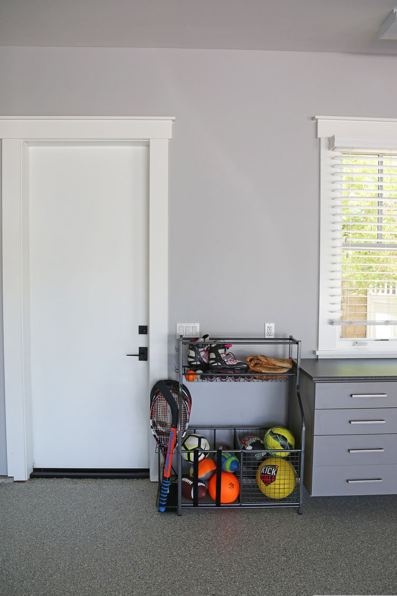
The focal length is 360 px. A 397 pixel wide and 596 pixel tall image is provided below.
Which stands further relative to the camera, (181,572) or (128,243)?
(128,243)

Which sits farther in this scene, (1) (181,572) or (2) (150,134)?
(2) (150,134)

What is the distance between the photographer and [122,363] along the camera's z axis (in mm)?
2405

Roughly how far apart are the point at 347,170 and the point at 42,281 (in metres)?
2.12

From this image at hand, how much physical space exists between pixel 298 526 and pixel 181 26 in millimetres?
2820

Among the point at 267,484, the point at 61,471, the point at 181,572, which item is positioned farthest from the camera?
the point at 61,471

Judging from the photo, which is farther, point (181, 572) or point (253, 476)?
point (253, 476)

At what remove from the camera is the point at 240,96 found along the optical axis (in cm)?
226

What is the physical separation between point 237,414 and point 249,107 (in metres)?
1.97

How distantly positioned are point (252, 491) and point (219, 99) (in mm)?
2420

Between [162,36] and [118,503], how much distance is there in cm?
274

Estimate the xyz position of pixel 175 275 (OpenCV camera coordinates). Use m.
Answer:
(-0.15, -0.14, 2.29)

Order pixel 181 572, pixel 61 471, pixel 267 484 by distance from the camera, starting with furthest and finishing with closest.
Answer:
pixel 61 471 → pixel 267 484 → pixel 181 572

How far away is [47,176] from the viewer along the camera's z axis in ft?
7.73

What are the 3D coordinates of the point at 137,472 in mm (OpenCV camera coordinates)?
(-411, 1173, 2403)

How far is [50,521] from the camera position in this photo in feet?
6.44

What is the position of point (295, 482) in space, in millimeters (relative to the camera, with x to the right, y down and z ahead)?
(575, 1090, 2102)

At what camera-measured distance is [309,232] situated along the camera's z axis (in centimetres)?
231

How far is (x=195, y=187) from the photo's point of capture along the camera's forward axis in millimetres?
2272

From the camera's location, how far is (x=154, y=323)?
228 cm

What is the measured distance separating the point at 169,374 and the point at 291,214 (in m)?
1.30

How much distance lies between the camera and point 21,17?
198 centimetres

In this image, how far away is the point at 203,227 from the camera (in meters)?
2.28
